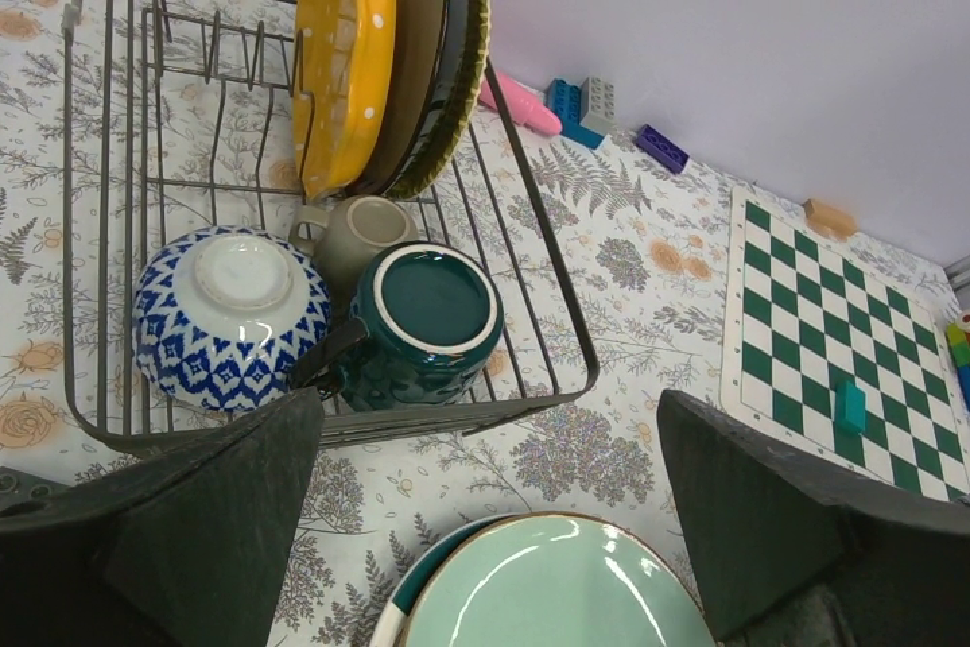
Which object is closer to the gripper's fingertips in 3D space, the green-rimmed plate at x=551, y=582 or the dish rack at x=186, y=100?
the green-rimmed plate
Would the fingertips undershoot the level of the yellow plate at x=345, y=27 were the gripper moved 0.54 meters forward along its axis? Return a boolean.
false
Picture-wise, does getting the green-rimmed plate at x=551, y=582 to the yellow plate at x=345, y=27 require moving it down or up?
up
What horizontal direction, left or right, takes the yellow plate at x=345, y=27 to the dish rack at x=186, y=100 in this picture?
left
